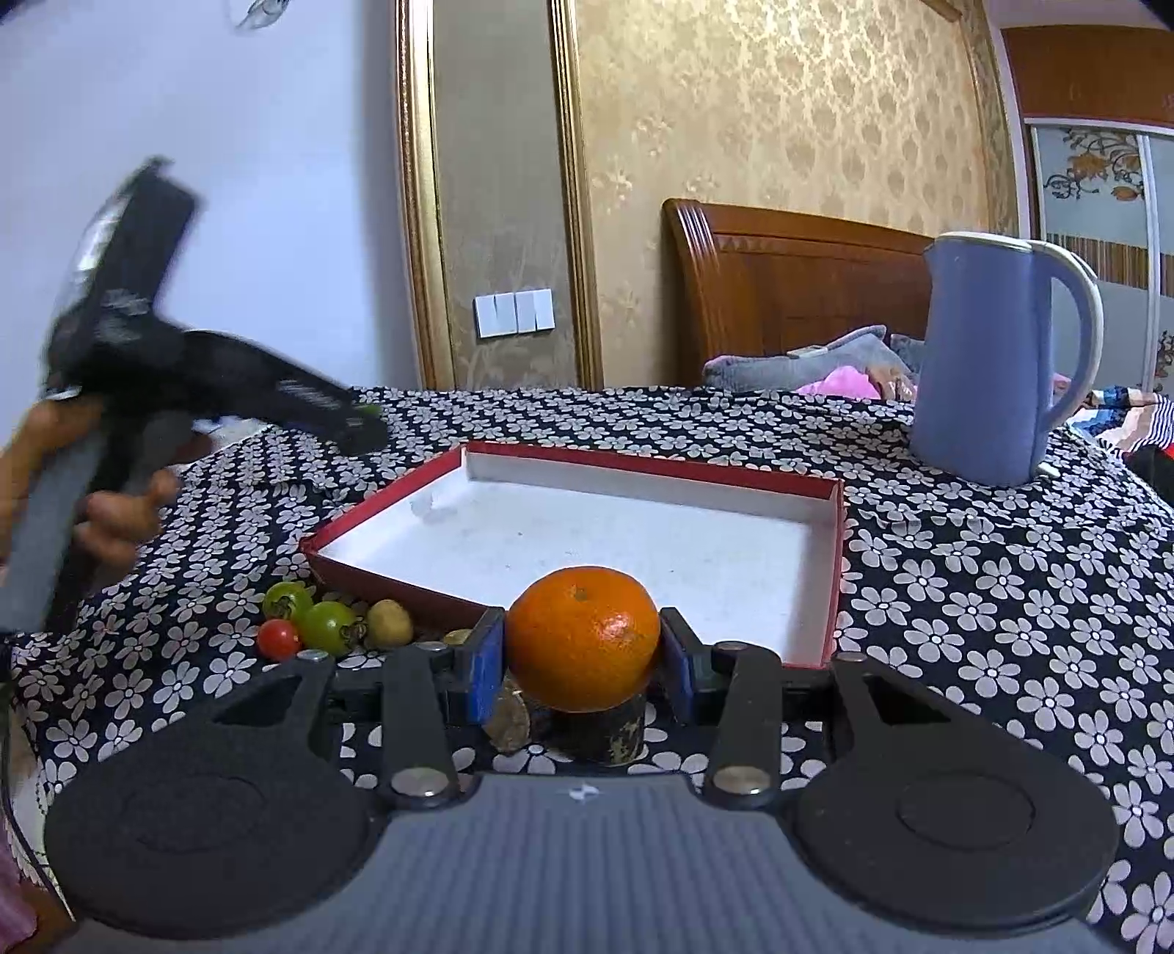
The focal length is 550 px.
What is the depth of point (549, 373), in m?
1.21
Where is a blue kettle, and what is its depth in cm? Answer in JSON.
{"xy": [984, 415], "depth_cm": 39.9}
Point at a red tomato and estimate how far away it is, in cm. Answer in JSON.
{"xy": [279, 641], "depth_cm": 26.0}
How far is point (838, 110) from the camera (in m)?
1.34
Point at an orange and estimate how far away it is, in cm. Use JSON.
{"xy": [585, 627], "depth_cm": 11.9}
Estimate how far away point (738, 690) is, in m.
0.08
